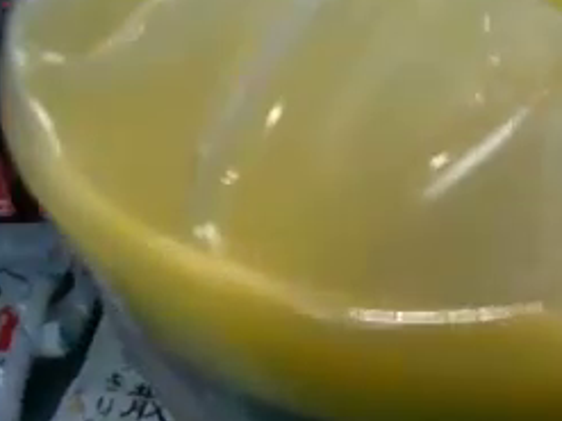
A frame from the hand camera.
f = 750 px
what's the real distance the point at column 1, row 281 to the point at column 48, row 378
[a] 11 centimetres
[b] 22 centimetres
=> [a]
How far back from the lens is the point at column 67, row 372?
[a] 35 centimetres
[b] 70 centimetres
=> [b]
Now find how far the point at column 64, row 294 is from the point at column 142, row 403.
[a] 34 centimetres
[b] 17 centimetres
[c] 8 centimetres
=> [b]
